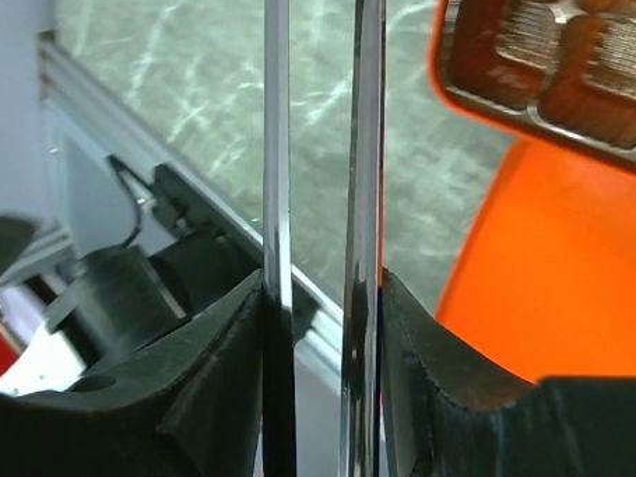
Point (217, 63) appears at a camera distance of 0.402 m.
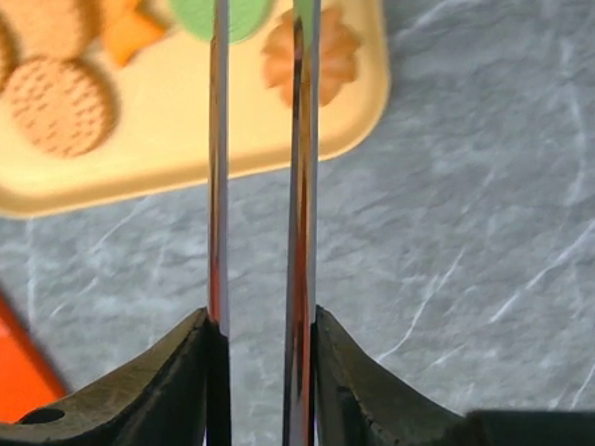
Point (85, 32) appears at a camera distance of 0.220 m.
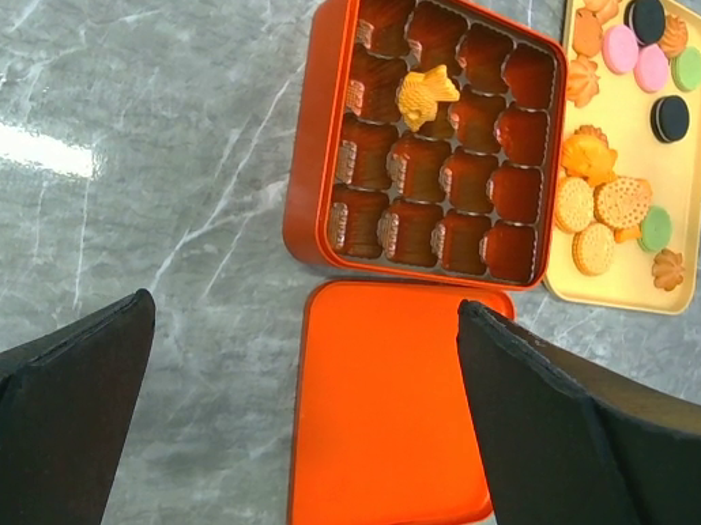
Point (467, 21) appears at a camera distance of 0.351 m.
